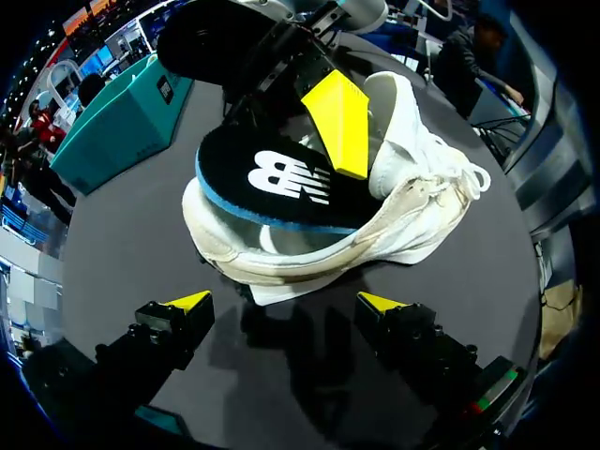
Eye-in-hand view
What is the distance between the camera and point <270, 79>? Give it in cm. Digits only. 10.8
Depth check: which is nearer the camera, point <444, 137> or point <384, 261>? point <384, 261>
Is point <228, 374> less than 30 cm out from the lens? Yes.
